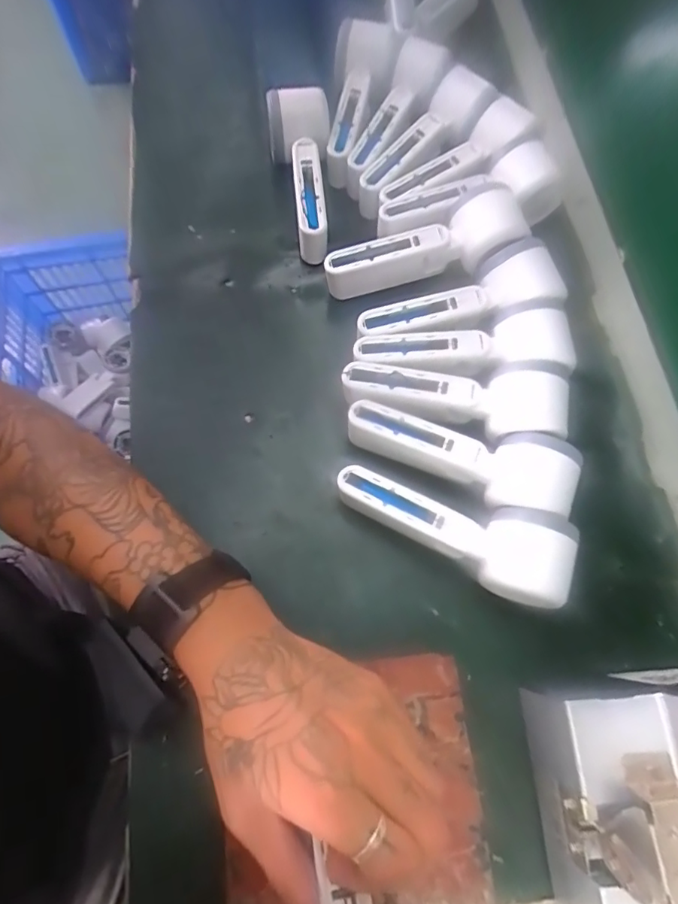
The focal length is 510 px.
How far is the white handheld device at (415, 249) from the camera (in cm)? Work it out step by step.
Edge pixels: (329, 292), (521, 209)
Real size ≈ 17.2 cm
Size in the image = √((521 − 329)² + (292 − 209)²) = 209 px
Distance = focal length × real size / size in the image = 510 × 17.2 / 209 = 42.0 cm
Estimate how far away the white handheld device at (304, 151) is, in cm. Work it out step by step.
Edge pixels: (296, 88), (312, 265)
Real size ≈ 15.6 cm
Size in the image = √((312 − 296)² + (265 − 88)²) = 178 px
Distance = focal length × real size / size in the image = 510 × 15.6 / 178 = 44.7 cm
